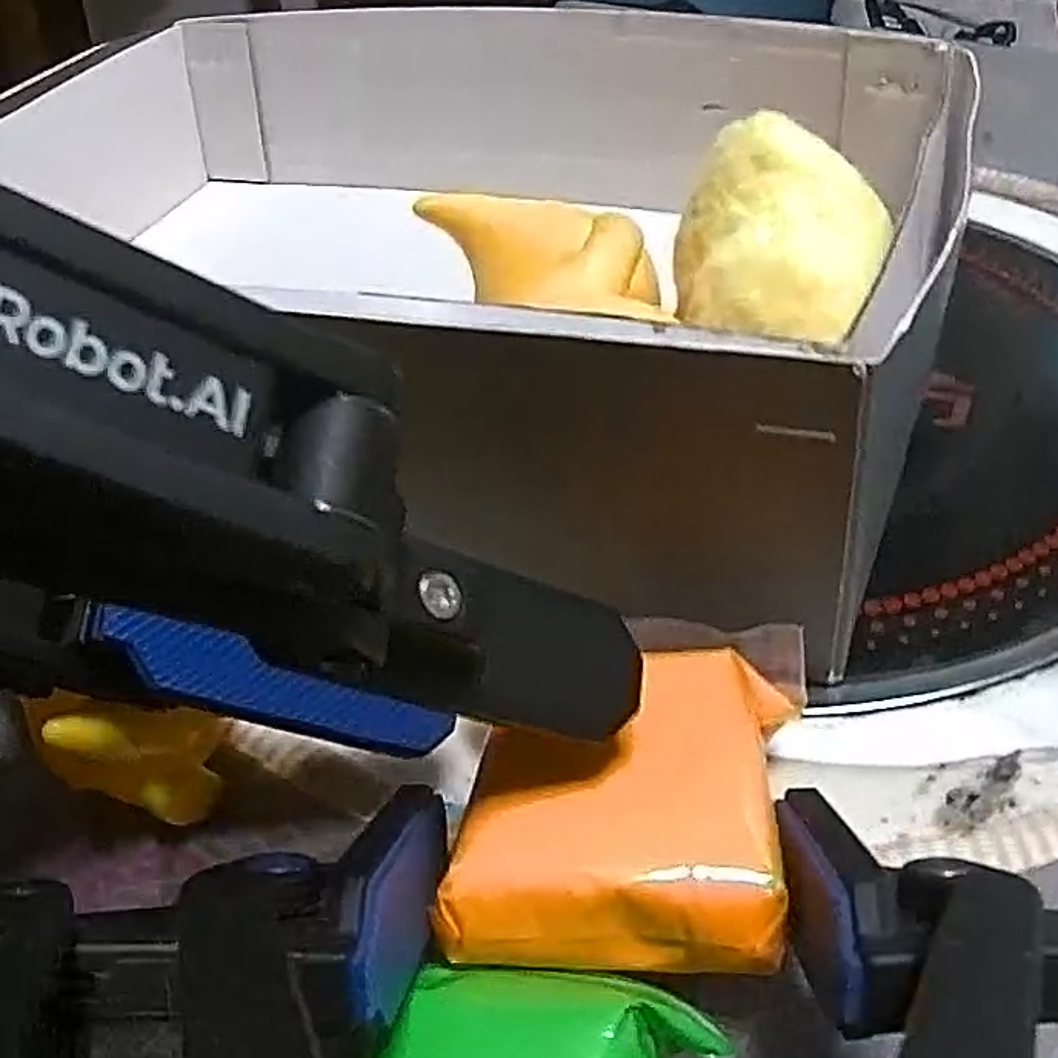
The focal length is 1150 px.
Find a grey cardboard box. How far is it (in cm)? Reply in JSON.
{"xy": [646, 468], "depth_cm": 18.8}
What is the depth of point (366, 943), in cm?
9.3
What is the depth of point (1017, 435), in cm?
26.6
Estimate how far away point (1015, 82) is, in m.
0.470
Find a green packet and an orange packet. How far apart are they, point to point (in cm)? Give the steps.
Green packet: pixel (577, 1051), depth ≈ 11.1 cm
Orange packet: pixel (637, 851), depth ≈ 12.6 cm
Gap in the image plane ≈ 1.9 cm
Depth gap = 12.6 - 11.1 = 1.5 cm
Straight-line distance = sqrt(gap in the image plane^2 + depth gap^2) = sqrt(1.9^2 + 1.5^2) = 2.4 cm
